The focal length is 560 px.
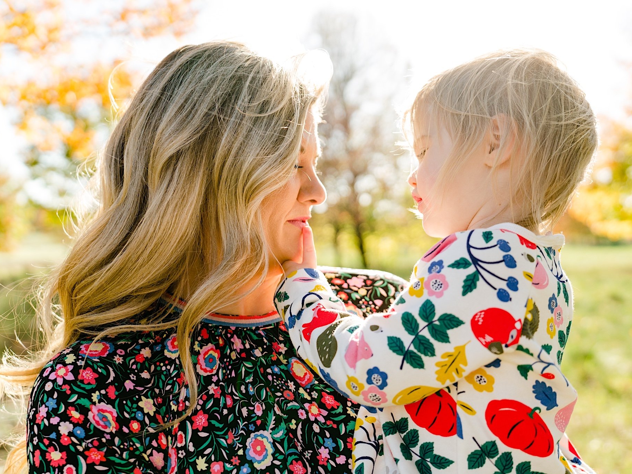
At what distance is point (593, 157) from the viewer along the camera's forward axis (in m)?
1.70

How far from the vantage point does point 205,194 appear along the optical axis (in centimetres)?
174

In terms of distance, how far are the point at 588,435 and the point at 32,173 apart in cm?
1166

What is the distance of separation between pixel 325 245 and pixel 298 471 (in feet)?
41.3

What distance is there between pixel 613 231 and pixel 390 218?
5931 mm

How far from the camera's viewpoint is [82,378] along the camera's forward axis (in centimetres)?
146

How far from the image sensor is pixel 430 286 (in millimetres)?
1355

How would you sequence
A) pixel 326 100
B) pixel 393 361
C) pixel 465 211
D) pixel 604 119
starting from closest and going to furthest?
pixel 393 361 < pixel 465 211 < pixel 326 100 < pixel 604 119

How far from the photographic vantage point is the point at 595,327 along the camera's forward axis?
960 centimetres

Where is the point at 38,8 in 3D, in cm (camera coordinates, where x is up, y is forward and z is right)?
(182, 448, -221)

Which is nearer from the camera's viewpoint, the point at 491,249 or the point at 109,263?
the point at 491,249

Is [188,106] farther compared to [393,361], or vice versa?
[188,106]

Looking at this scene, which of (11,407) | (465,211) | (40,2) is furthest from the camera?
(11,407)

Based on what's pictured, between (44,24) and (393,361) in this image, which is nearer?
(393,361)

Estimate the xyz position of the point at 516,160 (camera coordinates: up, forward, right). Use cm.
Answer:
(22, 156, 56)

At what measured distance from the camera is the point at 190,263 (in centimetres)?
181

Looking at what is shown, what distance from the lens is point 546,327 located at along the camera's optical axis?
1.39m

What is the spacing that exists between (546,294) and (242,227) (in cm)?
87

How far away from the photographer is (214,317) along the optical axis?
1762 mm

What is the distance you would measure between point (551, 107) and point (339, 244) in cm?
1188

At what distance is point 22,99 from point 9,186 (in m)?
16.0

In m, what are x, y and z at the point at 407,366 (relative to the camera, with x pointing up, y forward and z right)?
(-0.31, 1.34, 0.22)

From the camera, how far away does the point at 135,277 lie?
5.48 feet
